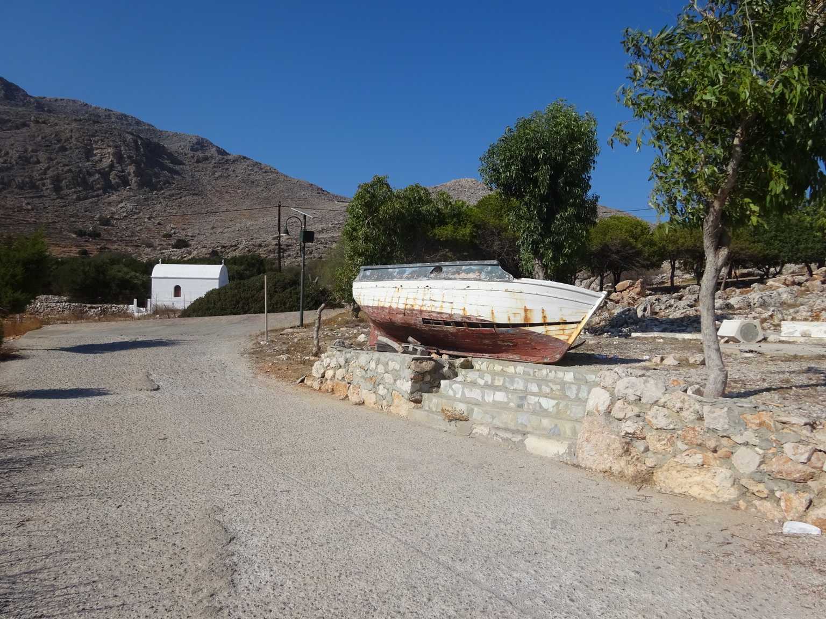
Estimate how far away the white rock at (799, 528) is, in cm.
388.9
